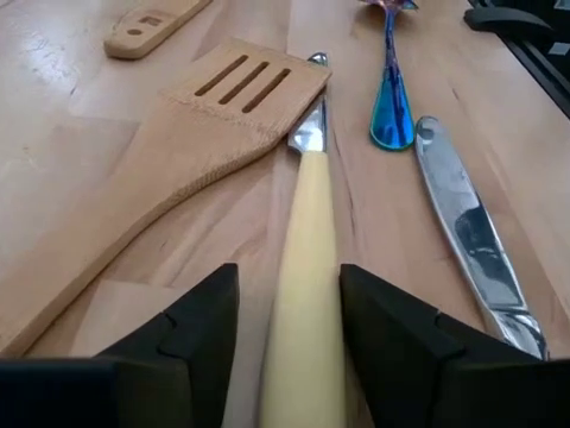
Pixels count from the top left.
Looking through the camera, the spot at pixel <181, 111> is about fifteen centimetres away.
Looking through the camera, the spot at pixel <263, 268> is about eleven centimetres away.
Looking through the camera, the spot at pixel <177, 230> is about eleven centimetres away.
Looking through the camera, the spot at pixel <365, 402> is about nine centimetres away.
Looking through the camera, the spot at pixel <223, 379> is about eight centimetres away.
Looking through the camera, the spot at pixel <374, 365> is about eight centimetres away.
The estimated depth of the spot at pixel <314, 306> from the camera is ten centimetres.
